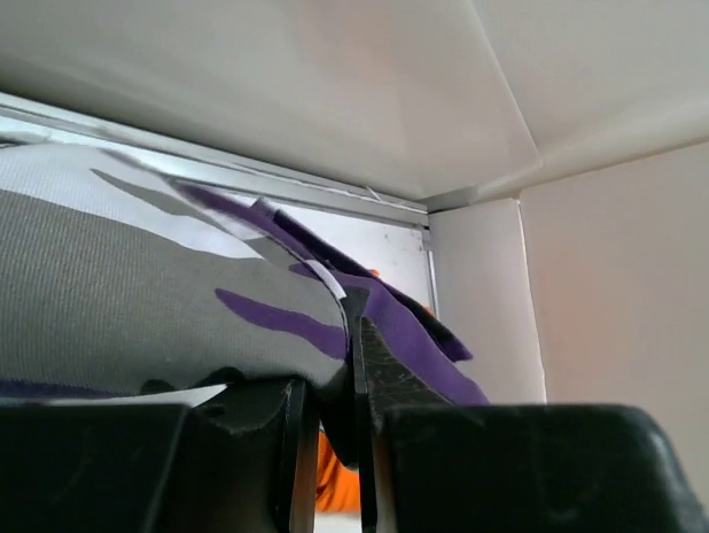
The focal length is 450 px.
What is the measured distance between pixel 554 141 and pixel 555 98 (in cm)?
15.5

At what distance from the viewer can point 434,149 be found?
0.583 metres

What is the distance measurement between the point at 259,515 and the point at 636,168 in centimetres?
76.0

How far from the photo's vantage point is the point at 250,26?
29.5 centimetres

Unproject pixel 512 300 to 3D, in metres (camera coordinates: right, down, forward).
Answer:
(0.280, 0.060, 0.793)

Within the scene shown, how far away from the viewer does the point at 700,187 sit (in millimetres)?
615

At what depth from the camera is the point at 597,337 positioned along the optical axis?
706 mm

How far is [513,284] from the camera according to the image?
2.601 ft

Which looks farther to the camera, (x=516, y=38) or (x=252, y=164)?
(x=252, y=164)

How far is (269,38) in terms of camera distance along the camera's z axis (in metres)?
0.309

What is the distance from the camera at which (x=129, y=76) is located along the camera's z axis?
329 millimetres

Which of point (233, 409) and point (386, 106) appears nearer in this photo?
point (233, 409)

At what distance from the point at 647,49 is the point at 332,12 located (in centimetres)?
30.3

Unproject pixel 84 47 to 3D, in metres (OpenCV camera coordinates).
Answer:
(-0.175, -0.141, 0.291)

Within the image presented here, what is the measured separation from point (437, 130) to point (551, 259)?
360mm

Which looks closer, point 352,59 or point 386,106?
point 352,59

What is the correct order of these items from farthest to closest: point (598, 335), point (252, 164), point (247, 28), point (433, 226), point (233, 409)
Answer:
point (433, 226) > point (598, 335) > point (252, 164) > point (247, 28) > point (233, 409)

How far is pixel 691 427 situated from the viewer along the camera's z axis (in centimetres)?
62.7

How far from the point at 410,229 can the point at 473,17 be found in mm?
470

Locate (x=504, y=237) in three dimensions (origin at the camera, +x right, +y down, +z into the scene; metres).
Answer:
(0.270, -0.052, 0.808)

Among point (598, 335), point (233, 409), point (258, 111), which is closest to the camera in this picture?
point (233, 409)

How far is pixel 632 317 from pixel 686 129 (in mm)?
273

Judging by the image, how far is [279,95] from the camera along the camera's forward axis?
38.8 centimetres
